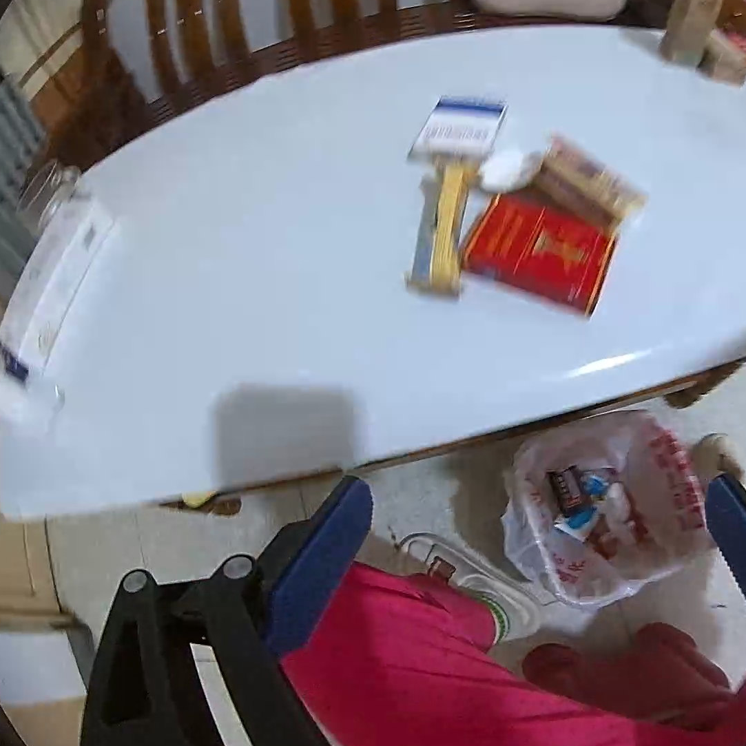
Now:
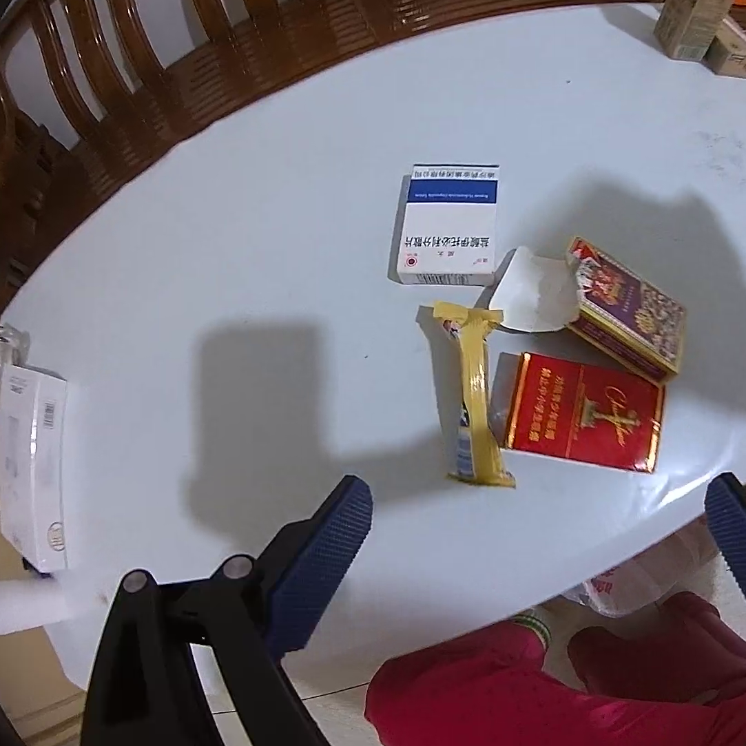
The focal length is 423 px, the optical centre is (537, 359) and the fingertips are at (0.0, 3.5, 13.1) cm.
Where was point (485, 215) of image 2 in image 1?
[489, 121]
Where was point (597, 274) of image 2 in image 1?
[566, 152]
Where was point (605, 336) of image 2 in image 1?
[562, 183]
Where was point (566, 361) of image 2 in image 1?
[529, 207]
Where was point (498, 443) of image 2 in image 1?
[457, 252]
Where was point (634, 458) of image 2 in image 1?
[576, 292]
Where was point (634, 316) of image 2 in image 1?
[590, 177]
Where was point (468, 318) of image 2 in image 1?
[456, 168]
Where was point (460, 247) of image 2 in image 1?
[465, 137]
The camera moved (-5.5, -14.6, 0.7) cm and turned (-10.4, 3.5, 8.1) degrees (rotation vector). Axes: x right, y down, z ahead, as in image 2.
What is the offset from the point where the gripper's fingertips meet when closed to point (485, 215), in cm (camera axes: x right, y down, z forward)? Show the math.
Same point in image 1: (489, 121)
Lens distortion: too large to triangulate
Depth ≈ 25.8 cm
Right of the camera ≈ -3.3 cm
Down from the camera ≈ -9.2 cm
From the fingertips = (right, down, depth) - fingertips = (-3.3, -9.2, 25.8) - (0.0, 3.5, 13.1) = (-3.3, -12.7, 12.7) cm
Would closing now pinch that exact spot? no
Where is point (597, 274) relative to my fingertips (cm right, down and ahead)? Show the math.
Same point in image 1: (566, 152)
Lens distortion: too large to triangulate
Depth ≈ 23.8 cm
Right of the camera ≈ 3.5 cm
Down from the camera ≈ -4.9 cm
From the fingertips = (right, down, depth) - fingertips = (3.5, -4.9, 23.8) - (0.0, 3.5, 13.1) = (3.5, -8.4, 10.7) cm
Would closing now pinch that exact spot? no
